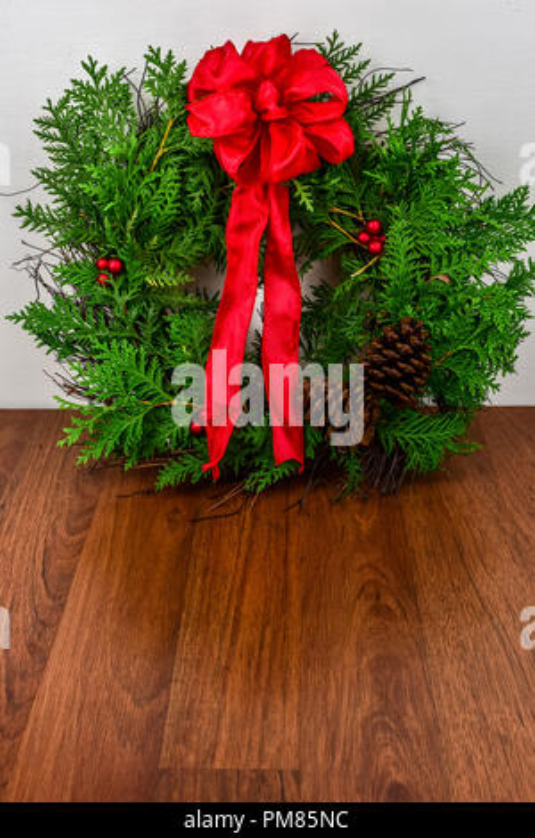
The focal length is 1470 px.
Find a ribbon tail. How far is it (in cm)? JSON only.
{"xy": [232, 316], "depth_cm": 135.7}
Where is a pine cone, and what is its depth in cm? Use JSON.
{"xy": [398, 362], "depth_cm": 134.3}
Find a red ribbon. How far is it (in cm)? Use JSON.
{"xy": [259, 172], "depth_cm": 132.9}
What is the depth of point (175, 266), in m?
1.393
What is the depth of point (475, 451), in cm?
149.9
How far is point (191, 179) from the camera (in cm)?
135.3
